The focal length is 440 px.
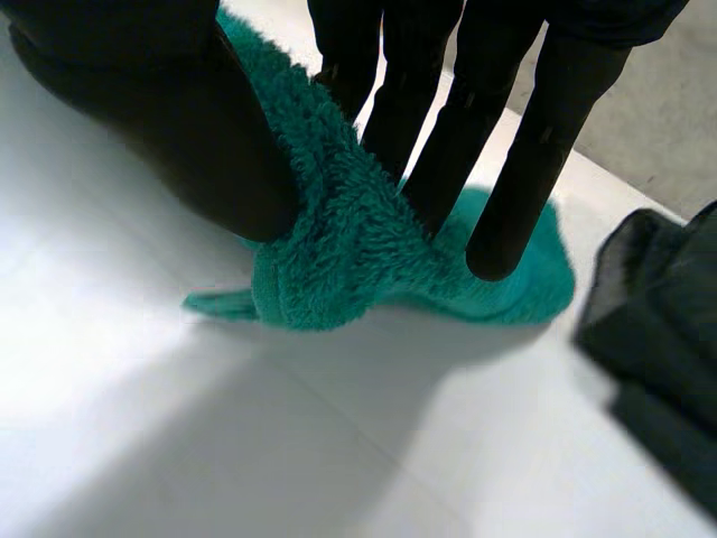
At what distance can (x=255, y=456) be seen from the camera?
5.66 inches

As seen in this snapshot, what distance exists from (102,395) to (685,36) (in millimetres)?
629

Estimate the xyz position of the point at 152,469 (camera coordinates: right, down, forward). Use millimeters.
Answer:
(-60, 61, 130)

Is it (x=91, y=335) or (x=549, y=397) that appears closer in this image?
(x=91, y=335)

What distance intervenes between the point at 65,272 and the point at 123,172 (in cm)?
6.2

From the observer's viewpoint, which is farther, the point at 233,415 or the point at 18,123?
the point at 18,123

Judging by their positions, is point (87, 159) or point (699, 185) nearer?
point (87, 159)

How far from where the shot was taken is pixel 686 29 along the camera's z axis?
47.6cm

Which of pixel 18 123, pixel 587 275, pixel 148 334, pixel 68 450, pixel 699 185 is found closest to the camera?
pixel 68 450

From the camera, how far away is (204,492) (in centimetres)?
13.1

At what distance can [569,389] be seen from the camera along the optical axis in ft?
0.737

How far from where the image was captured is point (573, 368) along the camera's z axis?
0.776ft

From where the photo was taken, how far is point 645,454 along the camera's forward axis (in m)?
0.213

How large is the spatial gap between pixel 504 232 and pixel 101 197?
0.165m

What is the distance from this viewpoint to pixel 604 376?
0.241 metres

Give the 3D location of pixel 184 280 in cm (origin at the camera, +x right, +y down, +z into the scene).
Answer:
(-6.9, 0.6, 17.8)

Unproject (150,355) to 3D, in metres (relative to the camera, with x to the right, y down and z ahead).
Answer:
(-0.071, 0.031, 0.152)

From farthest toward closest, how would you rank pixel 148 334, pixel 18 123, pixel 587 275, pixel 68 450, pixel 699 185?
1. pixel 699 185
2. pixel 587 275
3. pixel 18 123
4. pixel 148 334
5. pixel 68 450

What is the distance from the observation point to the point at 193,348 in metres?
0.160

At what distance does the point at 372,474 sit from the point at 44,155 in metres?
0.192

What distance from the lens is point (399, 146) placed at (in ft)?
0.488

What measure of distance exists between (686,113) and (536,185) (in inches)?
20.56

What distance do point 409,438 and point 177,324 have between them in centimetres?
9.8
